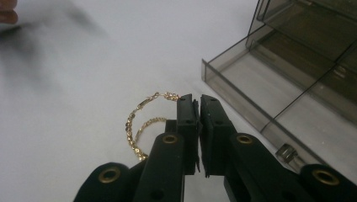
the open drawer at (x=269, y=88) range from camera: 183 mm
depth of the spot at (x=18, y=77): 217 mm
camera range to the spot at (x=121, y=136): 168 mm
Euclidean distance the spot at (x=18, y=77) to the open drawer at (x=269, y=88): 285 mm
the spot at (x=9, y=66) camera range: 227 mm
